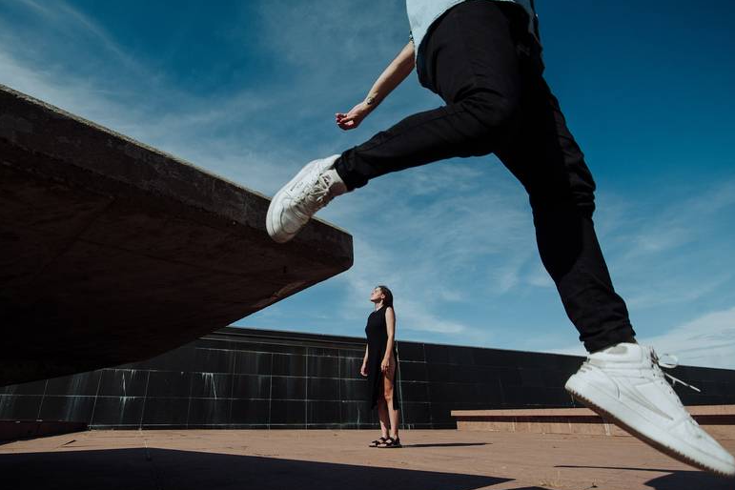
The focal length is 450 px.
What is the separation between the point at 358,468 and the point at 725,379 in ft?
69.0

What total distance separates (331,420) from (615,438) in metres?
5.93

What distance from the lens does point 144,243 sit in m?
1.31

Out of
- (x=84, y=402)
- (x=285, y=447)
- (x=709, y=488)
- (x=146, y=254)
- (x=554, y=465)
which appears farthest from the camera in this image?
(x=84, y=402)

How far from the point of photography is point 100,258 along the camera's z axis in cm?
136

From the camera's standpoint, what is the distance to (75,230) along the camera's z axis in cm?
119

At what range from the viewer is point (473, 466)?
263 cm

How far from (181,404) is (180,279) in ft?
28.4

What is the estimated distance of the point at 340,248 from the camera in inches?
66.4

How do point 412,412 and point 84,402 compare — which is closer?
point 84,402

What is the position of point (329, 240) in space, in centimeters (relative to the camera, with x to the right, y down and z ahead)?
(-14, -1, 165)

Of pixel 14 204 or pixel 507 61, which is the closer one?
pixel 14 204

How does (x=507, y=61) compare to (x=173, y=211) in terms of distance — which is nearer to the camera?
(x=173, y=211)

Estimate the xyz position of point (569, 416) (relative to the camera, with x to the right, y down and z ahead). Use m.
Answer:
(3.52, 3.00, 7.96)

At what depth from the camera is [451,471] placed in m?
2.34

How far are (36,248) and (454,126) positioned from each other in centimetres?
126

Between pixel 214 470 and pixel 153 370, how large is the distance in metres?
7.84

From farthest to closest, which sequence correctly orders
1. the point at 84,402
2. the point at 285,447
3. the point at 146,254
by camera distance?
1. the point at 84,402
2. the point at 285,447
3. the point at 146,254

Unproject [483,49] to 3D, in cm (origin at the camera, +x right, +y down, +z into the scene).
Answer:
(36, -61, 145)

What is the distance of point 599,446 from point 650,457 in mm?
1270

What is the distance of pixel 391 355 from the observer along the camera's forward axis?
5070 millimetres

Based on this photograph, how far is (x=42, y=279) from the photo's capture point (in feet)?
4.75

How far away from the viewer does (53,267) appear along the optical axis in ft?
4.47
